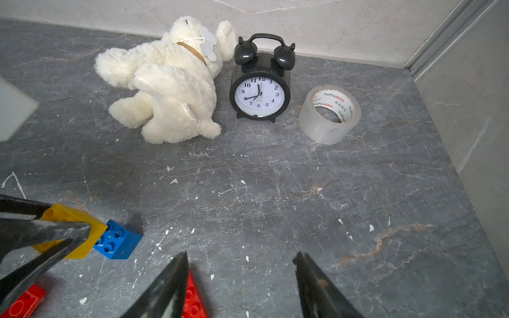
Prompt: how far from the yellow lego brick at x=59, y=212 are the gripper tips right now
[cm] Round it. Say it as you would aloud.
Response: Seventeen centimetres.

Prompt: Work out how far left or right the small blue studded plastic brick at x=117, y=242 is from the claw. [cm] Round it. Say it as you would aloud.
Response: Left: fifteen centimetres.

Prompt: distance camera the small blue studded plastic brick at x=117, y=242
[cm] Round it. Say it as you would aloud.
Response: Twenty centimetres.

